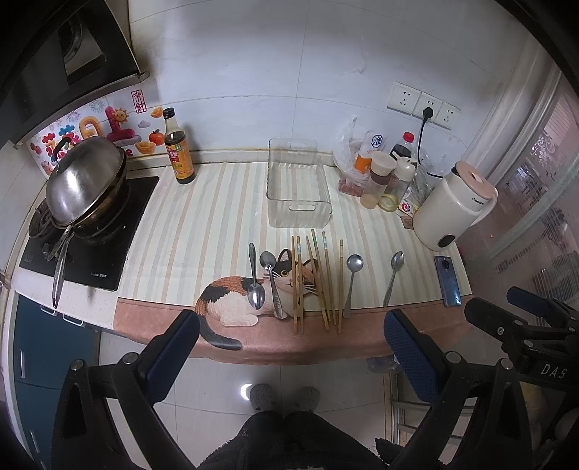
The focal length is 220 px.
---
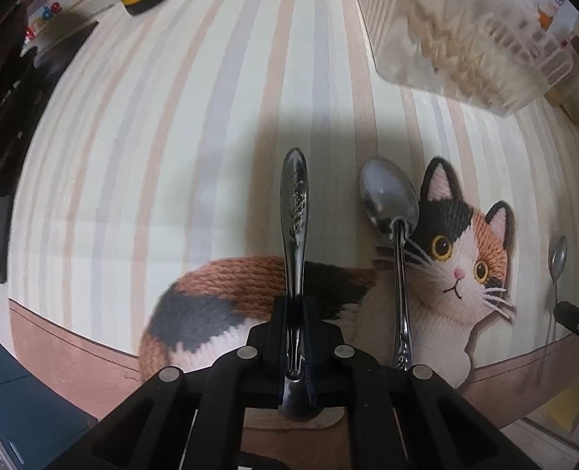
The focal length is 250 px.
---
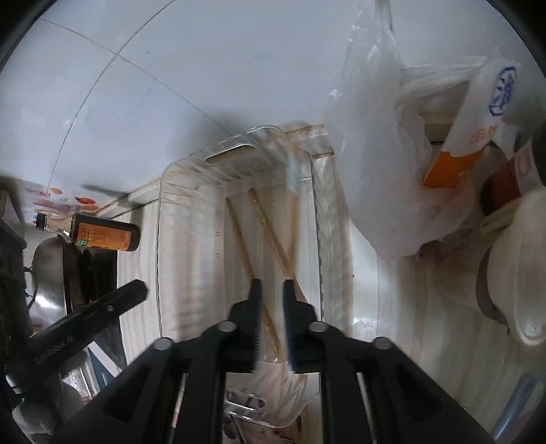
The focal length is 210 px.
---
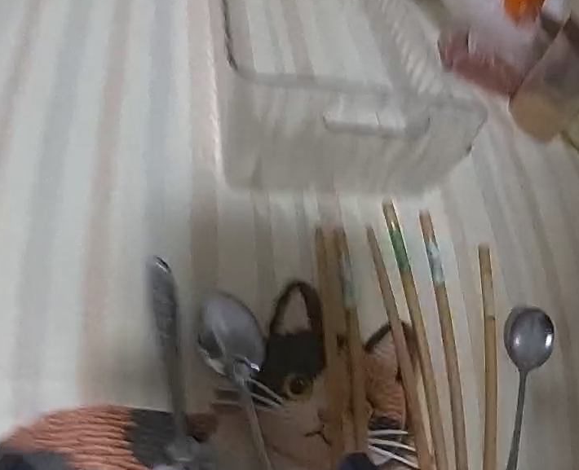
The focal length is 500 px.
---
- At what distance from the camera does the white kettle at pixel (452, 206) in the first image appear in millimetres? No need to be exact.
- ~447 millimetres
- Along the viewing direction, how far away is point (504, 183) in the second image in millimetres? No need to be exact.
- ~144 millimetres
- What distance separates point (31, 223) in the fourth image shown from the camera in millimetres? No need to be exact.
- ~287 millimetres
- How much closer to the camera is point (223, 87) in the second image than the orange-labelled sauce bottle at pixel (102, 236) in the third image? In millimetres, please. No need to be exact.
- 154 millimetres
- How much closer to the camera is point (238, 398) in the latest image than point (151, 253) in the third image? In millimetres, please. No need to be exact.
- 102 millimetres
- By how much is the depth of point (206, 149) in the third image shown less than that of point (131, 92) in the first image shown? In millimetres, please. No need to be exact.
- 170 millimetres
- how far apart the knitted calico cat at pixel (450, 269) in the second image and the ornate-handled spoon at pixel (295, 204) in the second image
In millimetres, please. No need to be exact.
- ~106 millimetres
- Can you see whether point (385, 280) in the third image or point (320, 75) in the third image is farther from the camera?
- Point (385, 280) in the third image
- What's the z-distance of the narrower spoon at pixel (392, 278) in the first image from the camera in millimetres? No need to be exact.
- ~518 millimetres
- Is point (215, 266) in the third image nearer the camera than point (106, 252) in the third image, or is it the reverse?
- Point (215, 266) in the third image
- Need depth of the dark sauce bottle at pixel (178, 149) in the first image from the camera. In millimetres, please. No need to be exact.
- ~510 millimetres
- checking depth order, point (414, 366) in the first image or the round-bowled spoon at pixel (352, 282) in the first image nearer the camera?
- Point (414, 366) in the first image
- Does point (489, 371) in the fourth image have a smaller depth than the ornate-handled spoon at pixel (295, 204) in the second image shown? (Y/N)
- N
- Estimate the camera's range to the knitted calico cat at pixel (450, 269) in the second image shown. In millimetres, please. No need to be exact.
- ~137 millimetres
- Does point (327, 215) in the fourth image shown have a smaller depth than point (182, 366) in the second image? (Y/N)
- N
